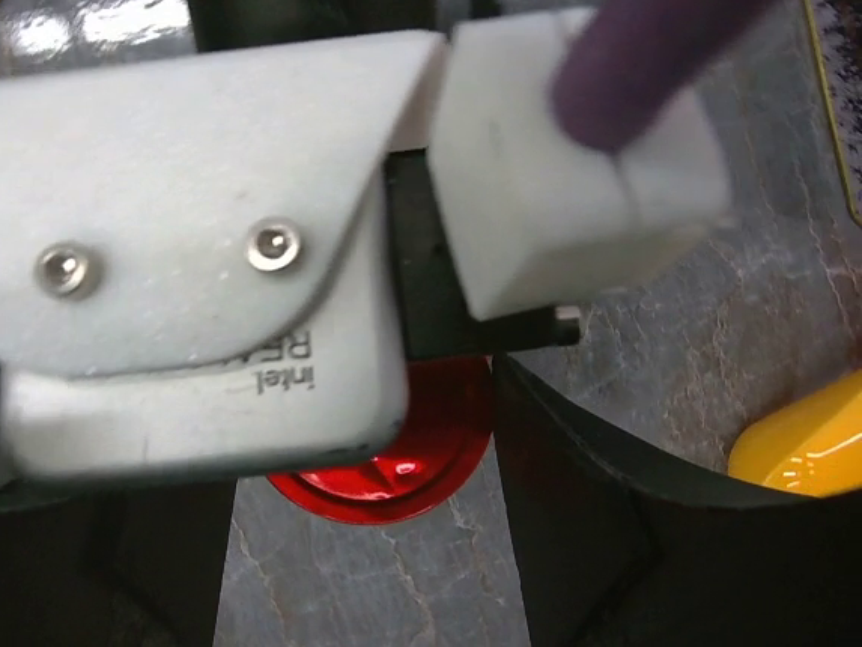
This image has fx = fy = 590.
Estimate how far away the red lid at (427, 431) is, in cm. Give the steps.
Real span ≈ 5.4 cm
Edges: (323, 515), (491, 381)
Span in the image = √((491 - 323)² + (515 - 381)²) = 215 px
Distance from the camera = focal length × real span / span in the image = 590 × 5.4 / 215 = 14.8 cm
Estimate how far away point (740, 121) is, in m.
0.260
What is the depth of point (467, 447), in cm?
14.4
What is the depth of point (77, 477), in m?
0.058
